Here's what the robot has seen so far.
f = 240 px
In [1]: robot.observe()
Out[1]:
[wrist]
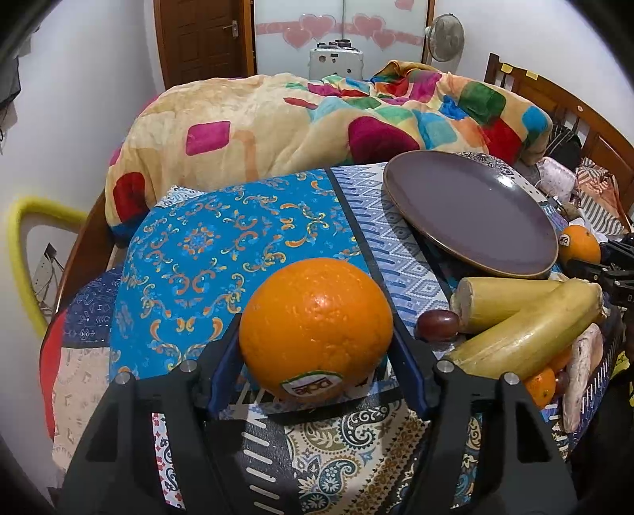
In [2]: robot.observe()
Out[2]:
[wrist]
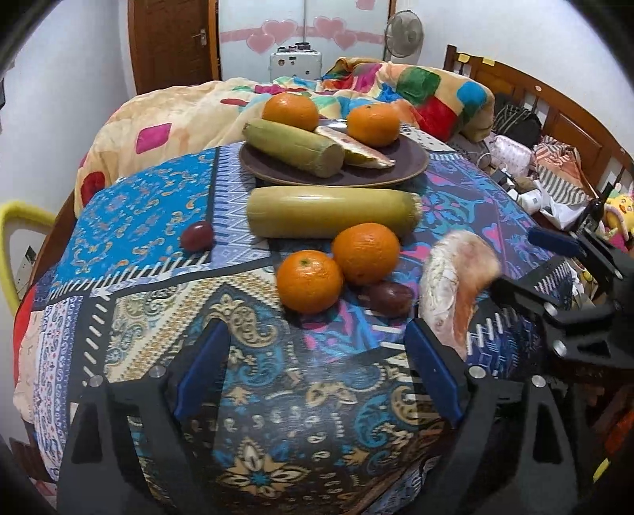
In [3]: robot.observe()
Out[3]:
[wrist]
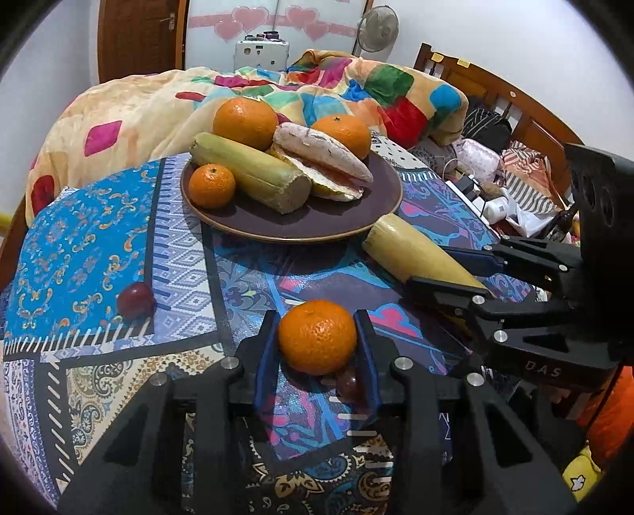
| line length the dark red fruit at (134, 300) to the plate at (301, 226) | 12.0 cm. |
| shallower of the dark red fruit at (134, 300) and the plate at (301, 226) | The dark red fruit. |
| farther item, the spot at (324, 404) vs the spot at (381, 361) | The spot at (324, 404). |
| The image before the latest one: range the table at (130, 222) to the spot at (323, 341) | 20.9 cm. |
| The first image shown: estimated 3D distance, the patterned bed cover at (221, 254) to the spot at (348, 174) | 15.3 cm. |
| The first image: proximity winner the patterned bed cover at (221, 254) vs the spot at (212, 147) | The patterned bed cover at (221, 254). |
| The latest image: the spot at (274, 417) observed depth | 9.5 cm. |
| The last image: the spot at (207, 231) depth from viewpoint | 16.5 cm. |
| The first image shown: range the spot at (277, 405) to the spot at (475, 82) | 91.0 cm. |
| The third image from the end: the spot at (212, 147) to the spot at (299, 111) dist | 19.3 cm. |
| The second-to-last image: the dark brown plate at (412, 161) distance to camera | 22.4 cm. |
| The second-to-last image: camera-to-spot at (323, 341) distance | 11.5 cm. |
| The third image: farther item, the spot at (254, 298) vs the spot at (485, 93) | The spot at (485, 93). |
